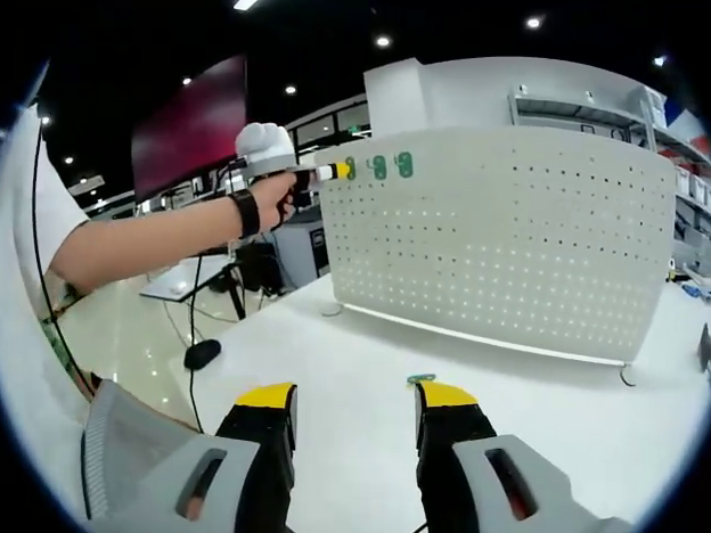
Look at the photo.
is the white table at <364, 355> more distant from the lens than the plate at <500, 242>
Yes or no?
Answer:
Yes.
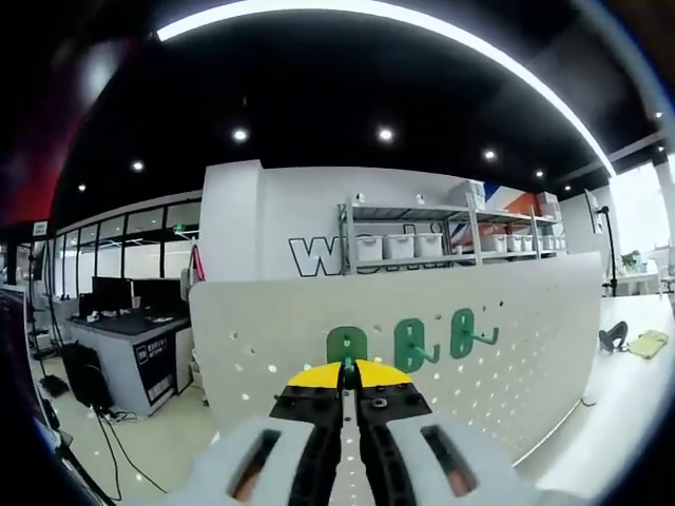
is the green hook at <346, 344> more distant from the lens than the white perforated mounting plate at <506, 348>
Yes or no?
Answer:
No.
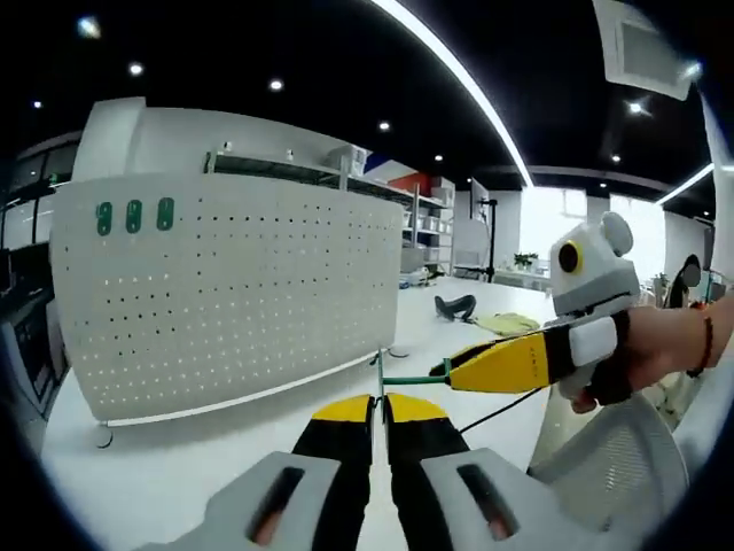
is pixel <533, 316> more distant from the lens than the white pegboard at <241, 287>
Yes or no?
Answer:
Yes.
